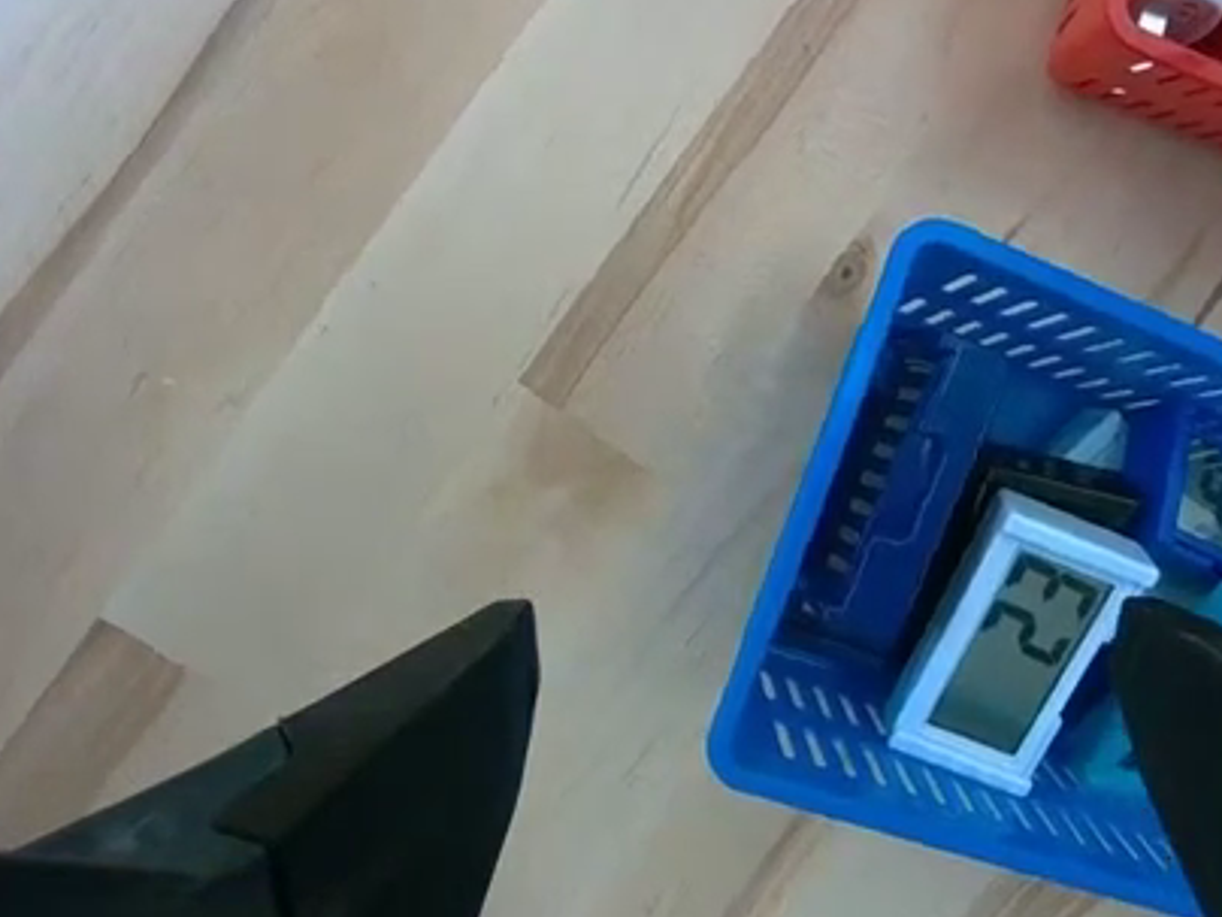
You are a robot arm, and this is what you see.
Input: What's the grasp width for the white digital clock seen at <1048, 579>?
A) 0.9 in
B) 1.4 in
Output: B
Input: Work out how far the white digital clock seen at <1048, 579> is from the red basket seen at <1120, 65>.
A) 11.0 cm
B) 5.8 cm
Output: A
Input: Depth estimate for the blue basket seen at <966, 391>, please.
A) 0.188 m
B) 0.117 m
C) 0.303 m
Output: A
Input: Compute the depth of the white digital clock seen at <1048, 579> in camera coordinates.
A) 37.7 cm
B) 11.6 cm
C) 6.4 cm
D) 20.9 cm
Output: D
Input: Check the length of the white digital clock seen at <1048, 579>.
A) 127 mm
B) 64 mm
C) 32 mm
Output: B
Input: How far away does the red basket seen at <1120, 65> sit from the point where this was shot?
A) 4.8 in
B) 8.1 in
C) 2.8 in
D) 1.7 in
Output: B
